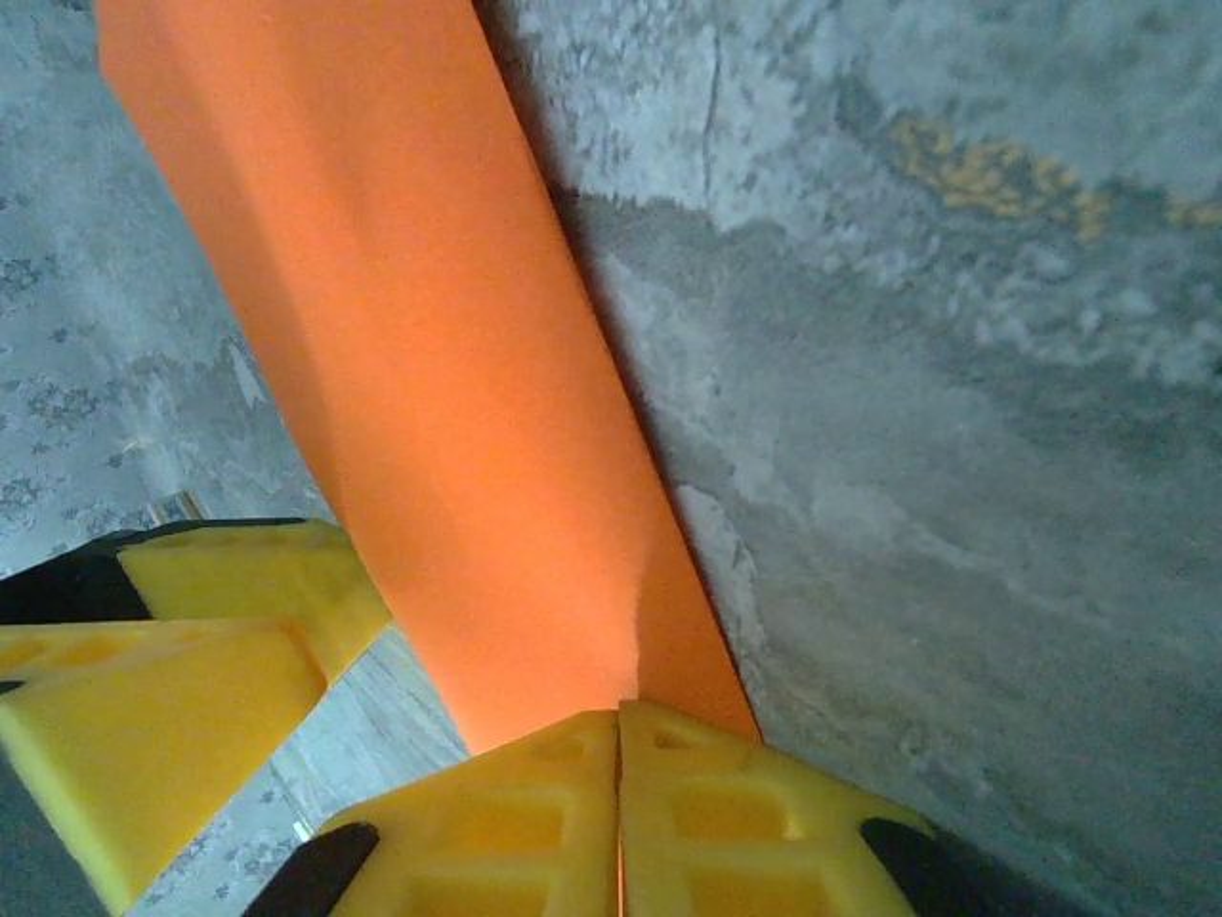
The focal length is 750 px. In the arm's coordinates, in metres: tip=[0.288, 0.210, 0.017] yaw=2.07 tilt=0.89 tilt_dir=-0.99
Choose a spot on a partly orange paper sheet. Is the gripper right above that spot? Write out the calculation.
Partly orange paper sheet: at (340, 151)
Going straight down, the gripper lands at: (645, 725)
Error right in the image ≈ -0.050 m
Error up in the image ≈ 0.066 m
Image right, in the arm's axes = (cos(yaw), sin(yaw)) = (cos(2.07), sin(2.07)) = (-0.479, 0.878)
Image up, in the arm's axes = (-sin(yaw), cos(yaw)) = (-0.878, -0.479)
Move = error right × image right + error up × image up = -0.050 × (-0.479, 0.878) + 0.066 × (-0.878, -0.479) = (-0.034, -0.076) m
New position = tip + move = (0.288, 0.210) + (-0.034, -0.076) = (0.254, 0.134) m
Distance to move = √((-0.034)² + (-0.076)²) = 0.083 m
Lined up (within 0.02 m)? 0.083 ≥ 0.02, so no
